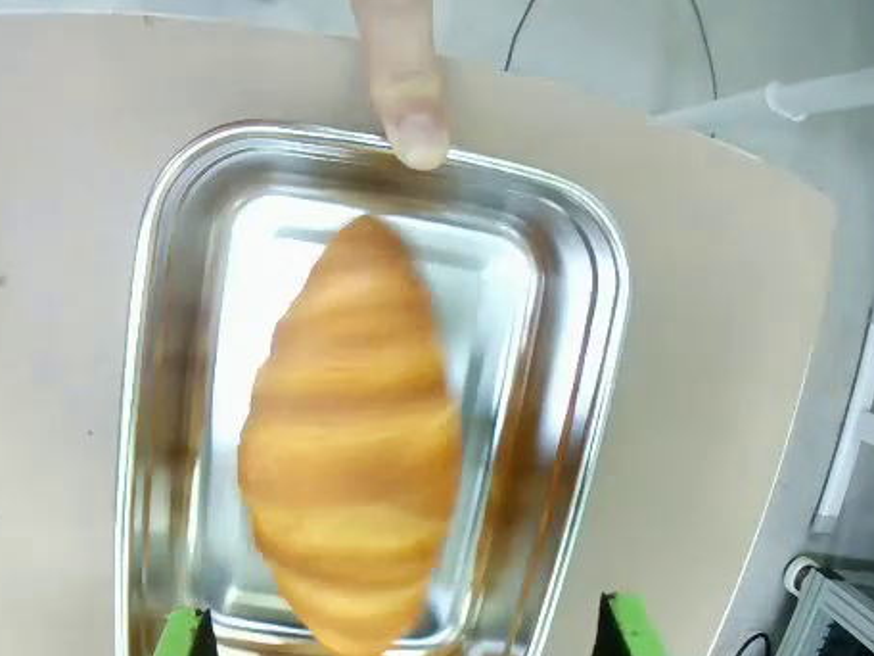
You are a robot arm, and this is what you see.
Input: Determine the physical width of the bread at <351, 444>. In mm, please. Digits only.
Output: 63
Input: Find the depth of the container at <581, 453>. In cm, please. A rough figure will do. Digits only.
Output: 18
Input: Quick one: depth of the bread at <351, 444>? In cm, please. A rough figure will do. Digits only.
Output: 18
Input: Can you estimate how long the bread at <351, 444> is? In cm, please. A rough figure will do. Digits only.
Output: 12
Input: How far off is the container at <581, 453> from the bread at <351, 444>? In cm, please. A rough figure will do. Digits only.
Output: 6
